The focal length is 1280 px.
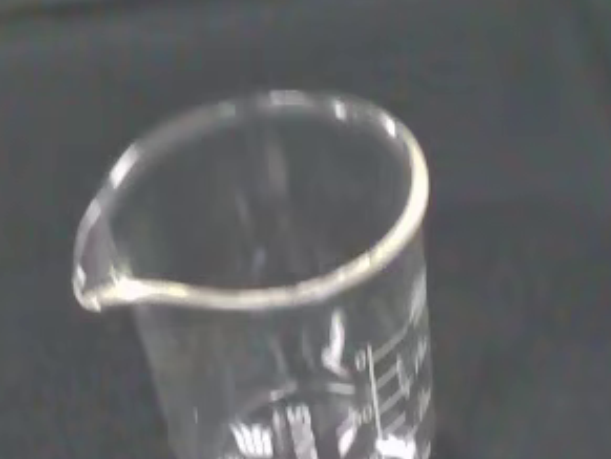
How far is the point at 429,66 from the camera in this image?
45.2cm

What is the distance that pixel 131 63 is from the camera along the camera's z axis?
0.473 m

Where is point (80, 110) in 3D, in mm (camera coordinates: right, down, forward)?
(-79, -42, 456)

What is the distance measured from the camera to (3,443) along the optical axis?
34.8 cm

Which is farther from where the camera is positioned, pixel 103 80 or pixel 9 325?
pixel 103 80

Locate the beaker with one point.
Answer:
(274, 334)

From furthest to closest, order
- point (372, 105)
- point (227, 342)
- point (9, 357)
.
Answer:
1. point (372, 105)
2. point (9, 357)
3. point (227, 342)

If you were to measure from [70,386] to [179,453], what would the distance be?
0.061 m

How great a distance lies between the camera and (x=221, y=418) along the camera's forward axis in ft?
0.936

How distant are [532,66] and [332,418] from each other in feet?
0.660

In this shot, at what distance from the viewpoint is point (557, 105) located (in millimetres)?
428

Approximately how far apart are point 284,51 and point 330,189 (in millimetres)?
170

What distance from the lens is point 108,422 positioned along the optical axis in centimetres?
35.0

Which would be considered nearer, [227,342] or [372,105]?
[227,342]

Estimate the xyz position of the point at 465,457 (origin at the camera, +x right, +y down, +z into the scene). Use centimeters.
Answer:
(4.1, 5.9, 32.7)

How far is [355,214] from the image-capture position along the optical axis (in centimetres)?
30.6

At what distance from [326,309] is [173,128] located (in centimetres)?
6.1

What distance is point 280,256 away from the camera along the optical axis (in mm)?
319
